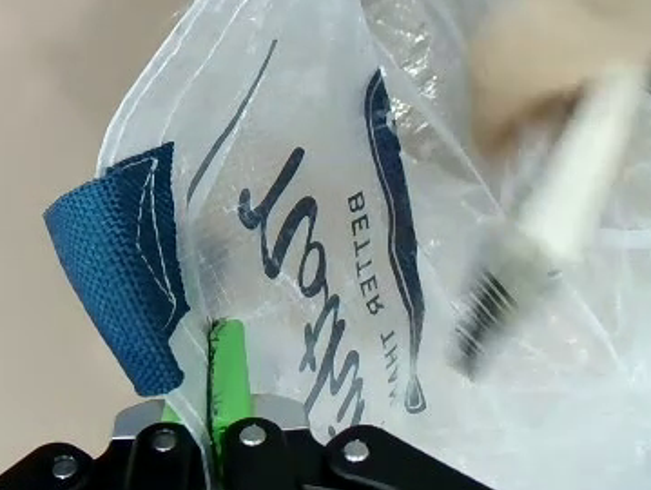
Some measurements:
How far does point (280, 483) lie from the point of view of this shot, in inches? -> 3.8 in
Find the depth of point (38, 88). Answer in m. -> 0.321 m
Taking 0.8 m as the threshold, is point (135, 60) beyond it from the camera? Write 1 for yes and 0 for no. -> 0
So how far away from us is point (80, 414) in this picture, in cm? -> 37.5 cm
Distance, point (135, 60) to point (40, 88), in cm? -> 5.4 cm
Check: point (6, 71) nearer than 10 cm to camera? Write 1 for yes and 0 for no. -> 0
